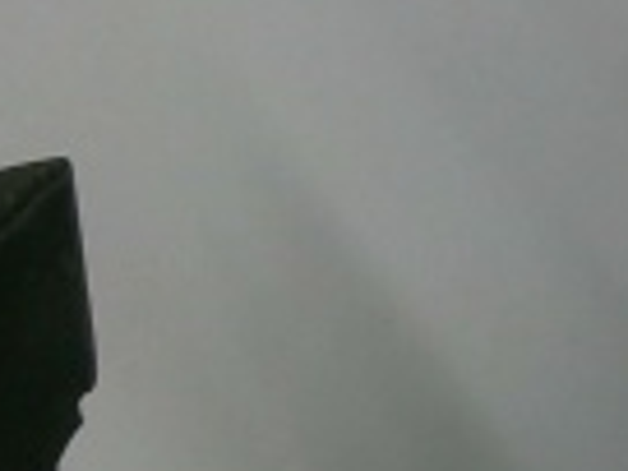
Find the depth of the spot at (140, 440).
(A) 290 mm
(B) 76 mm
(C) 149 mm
(C)
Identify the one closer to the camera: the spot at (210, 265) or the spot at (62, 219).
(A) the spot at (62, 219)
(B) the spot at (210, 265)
(A)
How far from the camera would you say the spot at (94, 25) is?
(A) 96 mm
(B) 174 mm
(B)
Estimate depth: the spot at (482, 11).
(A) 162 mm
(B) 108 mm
(A)
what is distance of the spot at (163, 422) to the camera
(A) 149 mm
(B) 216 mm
(A)
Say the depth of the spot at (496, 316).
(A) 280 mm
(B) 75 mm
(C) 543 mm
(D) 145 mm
(D)
